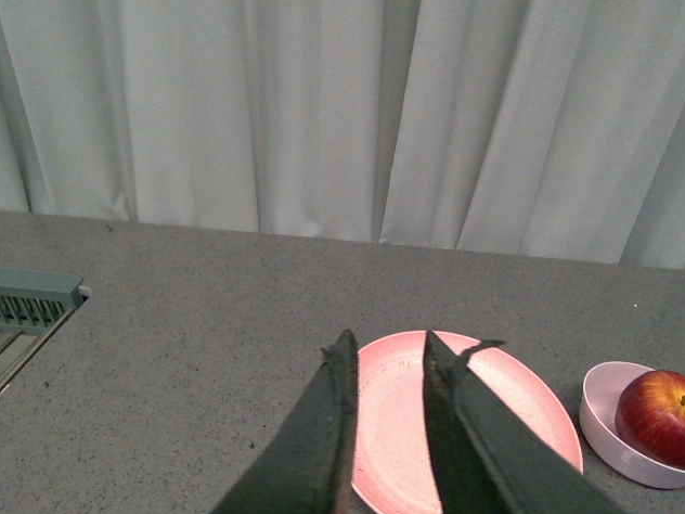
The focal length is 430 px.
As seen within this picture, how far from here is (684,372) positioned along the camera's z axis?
19.78 inches

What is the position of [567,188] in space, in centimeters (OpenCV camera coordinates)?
(33.2, -10.1, 63.6)

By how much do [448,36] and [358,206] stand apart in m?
0.265

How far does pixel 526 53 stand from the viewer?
534 millimetres

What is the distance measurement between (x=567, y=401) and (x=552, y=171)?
1.107ft

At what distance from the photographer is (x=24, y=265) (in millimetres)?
611

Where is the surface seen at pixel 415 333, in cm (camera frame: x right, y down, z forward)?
(8.1, 8.5, 47.7)

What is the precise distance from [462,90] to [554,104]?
12.1 cm

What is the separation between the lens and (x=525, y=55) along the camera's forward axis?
0.535 meters

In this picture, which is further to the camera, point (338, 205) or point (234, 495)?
point (338, 205)

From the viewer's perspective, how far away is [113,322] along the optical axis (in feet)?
1.706

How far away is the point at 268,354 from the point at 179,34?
43.0 cm

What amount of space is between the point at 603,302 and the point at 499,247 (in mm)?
166

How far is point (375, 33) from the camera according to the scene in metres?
0.549

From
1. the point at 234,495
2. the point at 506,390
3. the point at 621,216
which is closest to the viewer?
the point at 234,495

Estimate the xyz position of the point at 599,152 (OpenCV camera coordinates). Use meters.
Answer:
(0.361, -0.146, 0.604)

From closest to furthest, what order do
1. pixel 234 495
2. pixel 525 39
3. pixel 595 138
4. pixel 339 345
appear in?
pixel 234 495
pixel 339 345
pixel 525 39
pixel 595 138

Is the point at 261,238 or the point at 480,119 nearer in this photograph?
the point at 480,119

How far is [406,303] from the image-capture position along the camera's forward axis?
1.892 feet

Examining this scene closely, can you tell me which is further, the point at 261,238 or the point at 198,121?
the point at 261,238

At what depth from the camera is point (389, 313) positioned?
55.5cm

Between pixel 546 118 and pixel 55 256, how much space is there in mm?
721

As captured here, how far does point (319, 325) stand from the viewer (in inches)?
20.79
